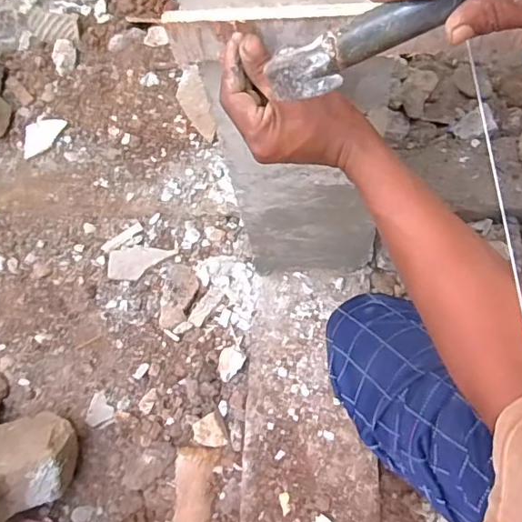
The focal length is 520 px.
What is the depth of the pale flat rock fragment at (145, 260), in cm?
84.0
